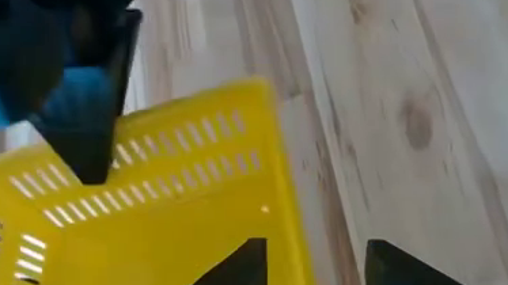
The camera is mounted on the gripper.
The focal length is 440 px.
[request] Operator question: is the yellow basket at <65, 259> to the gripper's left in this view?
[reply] Yes
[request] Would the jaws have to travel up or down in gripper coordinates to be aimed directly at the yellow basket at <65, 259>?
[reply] down
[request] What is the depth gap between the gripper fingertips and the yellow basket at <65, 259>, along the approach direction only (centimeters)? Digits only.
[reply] 11.7
